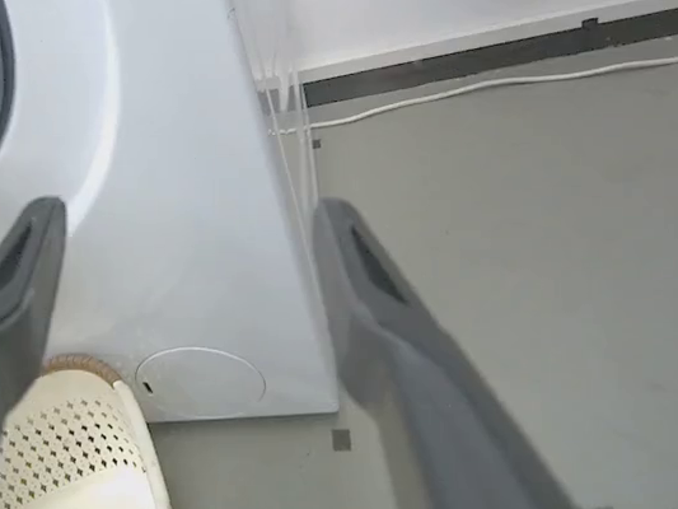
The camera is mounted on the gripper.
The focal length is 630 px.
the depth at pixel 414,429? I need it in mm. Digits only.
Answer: 78
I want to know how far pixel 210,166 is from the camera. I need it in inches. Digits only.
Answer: 15.0
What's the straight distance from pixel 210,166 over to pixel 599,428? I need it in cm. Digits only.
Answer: 41.3
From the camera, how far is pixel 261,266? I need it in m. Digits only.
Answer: 0.451
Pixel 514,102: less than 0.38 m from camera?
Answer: no
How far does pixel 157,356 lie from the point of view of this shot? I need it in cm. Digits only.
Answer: 52.3
